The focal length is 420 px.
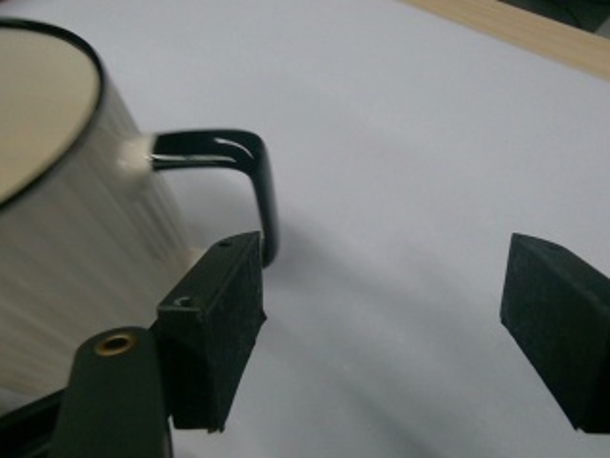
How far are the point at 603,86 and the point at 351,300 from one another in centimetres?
21.0

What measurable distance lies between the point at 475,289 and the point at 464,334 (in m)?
0.022

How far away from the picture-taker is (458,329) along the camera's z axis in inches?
6.37

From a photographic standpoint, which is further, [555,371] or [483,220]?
[483,220]

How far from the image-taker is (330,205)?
0.202m

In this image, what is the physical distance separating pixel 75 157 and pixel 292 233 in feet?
0.361

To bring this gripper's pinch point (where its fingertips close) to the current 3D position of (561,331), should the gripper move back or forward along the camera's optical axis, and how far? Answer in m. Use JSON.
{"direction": "back", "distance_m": 0.038}

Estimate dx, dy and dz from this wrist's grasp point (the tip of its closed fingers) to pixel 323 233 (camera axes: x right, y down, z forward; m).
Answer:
(-0.010, -0.004, 0.082)

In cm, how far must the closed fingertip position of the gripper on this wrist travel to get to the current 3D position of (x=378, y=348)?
6.5

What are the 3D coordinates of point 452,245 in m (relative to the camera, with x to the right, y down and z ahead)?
(0.067, 0.007, 0.184)

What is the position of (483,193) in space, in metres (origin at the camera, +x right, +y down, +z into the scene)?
(0.089, -0.018, 0.199)

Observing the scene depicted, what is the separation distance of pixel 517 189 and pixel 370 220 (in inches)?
3.00

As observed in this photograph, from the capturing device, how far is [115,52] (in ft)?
0.953

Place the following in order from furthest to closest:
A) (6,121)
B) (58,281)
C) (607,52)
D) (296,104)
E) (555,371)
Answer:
(607,52), (296,104), (6,121), (58,281), (555,371)

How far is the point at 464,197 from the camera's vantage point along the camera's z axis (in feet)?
0.650

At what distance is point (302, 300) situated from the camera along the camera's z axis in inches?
6.91

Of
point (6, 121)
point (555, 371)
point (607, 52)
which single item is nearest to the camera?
point (555, 371)

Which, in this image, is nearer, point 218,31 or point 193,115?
point 193,115

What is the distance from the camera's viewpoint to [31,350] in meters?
0.119

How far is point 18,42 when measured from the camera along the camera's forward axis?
12.8cm

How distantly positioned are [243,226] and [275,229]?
0.063 metres

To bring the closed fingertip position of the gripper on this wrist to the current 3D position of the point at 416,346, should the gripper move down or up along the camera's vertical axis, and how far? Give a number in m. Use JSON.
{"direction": "down", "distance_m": 0.040}

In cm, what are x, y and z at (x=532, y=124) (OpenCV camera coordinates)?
(12.8, -5.9, 22.2)

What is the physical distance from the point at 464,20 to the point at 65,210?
0.324 meters

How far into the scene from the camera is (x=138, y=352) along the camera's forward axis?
0.065 meters

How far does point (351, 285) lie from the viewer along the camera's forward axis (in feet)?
0.582

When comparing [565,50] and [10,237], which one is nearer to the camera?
[10,237]
